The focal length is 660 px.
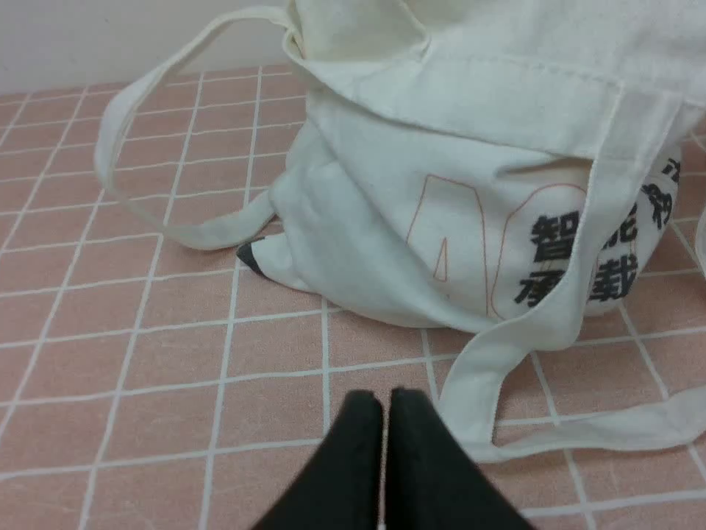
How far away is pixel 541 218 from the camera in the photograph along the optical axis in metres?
0.219

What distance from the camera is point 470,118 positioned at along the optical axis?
0.218 m

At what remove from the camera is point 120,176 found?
0.446 meters

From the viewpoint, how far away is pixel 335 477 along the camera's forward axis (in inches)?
3.34

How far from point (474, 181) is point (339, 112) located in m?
0.067

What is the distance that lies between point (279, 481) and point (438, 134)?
0.149 metres

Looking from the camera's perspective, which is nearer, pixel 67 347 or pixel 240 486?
pixel 240 486

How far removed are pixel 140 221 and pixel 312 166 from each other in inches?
6.63

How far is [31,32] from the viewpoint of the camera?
0.526m

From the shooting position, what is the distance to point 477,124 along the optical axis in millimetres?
217

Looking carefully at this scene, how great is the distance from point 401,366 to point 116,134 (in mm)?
161

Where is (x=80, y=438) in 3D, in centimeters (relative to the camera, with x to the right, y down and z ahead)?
(-11.7, 7.5, 29.1)

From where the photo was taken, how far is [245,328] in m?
0.331

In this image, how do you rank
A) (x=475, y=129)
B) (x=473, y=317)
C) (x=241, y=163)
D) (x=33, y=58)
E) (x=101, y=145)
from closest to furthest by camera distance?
(x=475, y=129)
(x=473, y=317)
(x=101, y=145)
(x=241, y=163)
(x=33, y=58)

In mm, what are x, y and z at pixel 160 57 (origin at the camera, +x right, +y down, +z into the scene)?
(-155, -168, 546)

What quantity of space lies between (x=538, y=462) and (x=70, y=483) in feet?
0.619

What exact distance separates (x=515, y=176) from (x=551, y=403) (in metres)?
0.112

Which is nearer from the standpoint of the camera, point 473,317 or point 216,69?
point 473,317

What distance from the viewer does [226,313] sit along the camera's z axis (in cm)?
34.1

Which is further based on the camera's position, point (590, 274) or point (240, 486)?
point (240, 486)

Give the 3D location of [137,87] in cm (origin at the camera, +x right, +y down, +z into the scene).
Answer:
(-9.0, -7.5, 28.4)

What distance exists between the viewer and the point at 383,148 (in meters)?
0.237

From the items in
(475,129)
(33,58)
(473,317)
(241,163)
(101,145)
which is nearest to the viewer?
(475,129)
